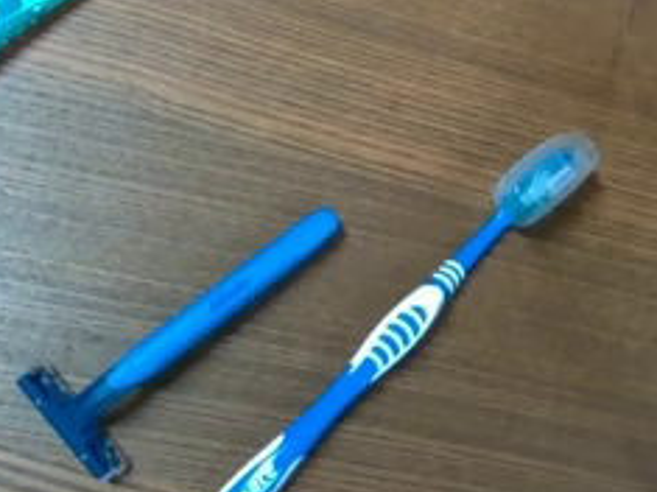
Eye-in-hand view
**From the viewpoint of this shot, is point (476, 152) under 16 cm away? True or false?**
False

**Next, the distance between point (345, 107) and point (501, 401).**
Straight line: 11.5 cm.

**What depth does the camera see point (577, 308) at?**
Depth: 31.5 cm.

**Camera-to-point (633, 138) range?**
Approximately 33.0 cm.

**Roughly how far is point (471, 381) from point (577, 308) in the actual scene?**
That's roughly 4.7 cm.

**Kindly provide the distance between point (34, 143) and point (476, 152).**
About 14.9 cm apart.

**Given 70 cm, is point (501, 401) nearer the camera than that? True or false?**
True

